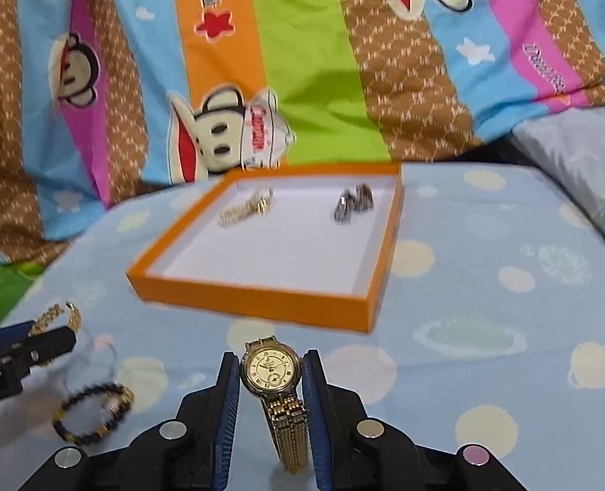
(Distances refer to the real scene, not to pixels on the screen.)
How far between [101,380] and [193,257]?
15.2 cm

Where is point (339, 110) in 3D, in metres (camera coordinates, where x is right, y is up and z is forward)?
(0.061, 0.212, 0.517)

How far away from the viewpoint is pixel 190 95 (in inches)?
20.42

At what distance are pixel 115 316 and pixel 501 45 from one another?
0.68 meters

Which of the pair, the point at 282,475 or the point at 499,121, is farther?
the point at 499,121

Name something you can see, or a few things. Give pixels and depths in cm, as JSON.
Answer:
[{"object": "striped cartoon-monkey quilt", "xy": [270, 41], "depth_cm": 51.2}, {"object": "gold watch", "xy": [270, 371], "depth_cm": 11.3}]

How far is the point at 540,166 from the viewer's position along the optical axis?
35.6 cm

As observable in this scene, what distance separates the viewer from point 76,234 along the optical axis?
1.971 feet

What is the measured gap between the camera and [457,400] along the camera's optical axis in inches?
6.45

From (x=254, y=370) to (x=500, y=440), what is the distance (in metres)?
0.13

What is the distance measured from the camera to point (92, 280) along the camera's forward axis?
0.34 metres

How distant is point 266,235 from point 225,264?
0.168 feet

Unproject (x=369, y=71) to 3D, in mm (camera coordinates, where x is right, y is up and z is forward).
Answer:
(106, 268, 482)

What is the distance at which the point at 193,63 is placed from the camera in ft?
1.69

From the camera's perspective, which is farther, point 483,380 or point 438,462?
point 483,380

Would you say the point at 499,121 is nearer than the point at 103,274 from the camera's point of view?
No

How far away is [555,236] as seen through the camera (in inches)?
9.96

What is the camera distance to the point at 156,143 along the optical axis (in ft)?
1.87
